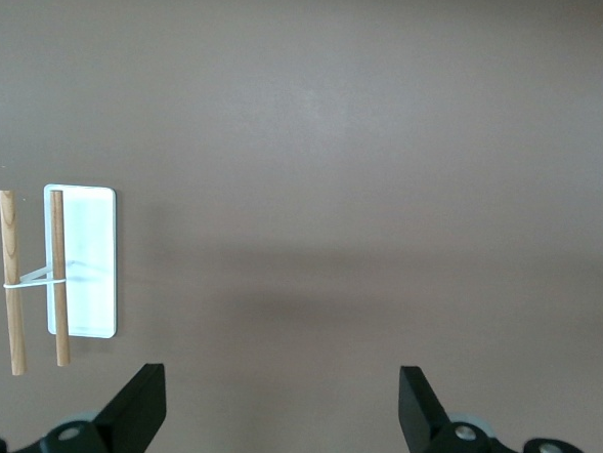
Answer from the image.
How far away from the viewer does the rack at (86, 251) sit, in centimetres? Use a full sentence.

Measured from the camera, the rack at (86, 251) is 61.6 cm away.

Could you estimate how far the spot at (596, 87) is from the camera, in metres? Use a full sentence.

The spot at (596, 87) has a depth from the camera of 0.558 m.

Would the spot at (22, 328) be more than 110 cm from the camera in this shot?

no

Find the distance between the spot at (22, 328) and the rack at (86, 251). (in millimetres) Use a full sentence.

From the spot at (22, 328) to the rack at (86, 251) it is 142 mm.

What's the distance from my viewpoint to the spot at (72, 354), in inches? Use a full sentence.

The spot at (72, 354) sits 25.5 in from the camera.

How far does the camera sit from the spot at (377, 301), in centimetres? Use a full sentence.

The spot at (377, 301) has a depth from the camera of 61.8 cm.

